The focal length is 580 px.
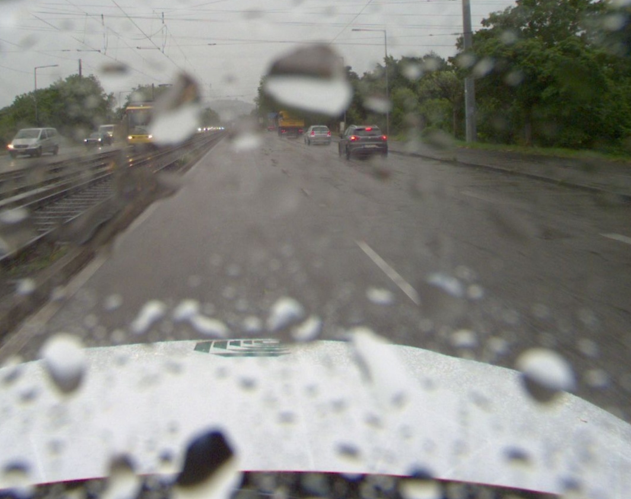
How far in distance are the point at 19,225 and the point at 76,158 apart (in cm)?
1907

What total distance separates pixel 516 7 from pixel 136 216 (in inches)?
1093

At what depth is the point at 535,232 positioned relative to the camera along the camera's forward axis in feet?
27.1

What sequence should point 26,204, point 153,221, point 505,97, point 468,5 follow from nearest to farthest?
point 153,221 → point 26,204 → point 468,5 → point 505,97

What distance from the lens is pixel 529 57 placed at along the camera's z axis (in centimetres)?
2226

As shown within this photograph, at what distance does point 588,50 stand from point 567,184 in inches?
428

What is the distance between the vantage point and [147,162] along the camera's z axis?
25.6 meters

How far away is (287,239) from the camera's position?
7709mm

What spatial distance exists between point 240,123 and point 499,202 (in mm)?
40100

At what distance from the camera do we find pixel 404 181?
1538 cm

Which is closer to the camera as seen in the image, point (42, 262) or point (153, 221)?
point (42, 262)

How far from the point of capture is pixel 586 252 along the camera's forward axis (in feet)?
23.3

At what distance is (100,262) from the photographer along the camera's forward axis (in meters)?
6.47

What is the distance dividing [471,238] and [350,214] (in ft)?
7.84

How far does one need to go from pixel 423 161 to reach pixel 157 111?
22.7 metres

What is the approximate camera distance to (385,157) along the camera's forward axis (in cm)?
2388

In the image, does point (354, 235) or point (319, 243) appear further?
point (354, 235)

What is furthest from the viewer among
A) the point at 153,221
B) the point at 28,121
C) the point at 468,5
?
the point at 28,121

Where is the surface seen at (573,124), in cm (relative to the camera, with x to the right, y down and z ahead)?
(1360, -682, 3244)

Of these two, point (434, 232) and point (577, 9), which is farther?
point (577, 9)

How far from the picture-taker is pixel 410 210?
33.5ft

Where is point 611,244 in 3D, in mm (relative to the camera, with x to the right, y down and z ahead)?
(3438, -143, 7560)

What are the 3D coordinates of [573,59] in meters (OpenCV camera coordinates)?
(9.35, -6.94, 21.67)
